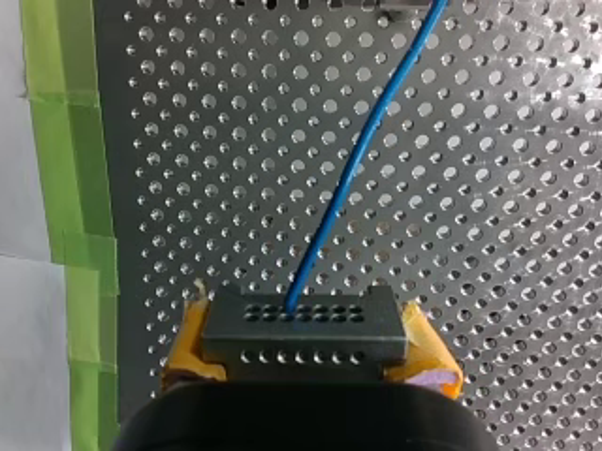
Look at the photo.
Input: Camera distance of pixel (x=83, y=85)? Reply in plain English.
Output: Maybe 380 millimetres.
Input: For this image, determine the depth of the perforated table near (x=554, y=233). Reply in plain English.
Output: I'd say 375 millimetres.
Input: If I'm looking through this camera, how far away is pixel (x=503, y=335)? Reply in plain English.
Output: Around 400 millimetres.
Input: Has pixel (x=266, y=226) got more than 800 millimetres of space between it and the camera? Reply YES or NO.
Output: NO
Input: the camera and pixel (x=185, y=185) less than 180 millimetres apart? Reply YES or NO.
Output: NO
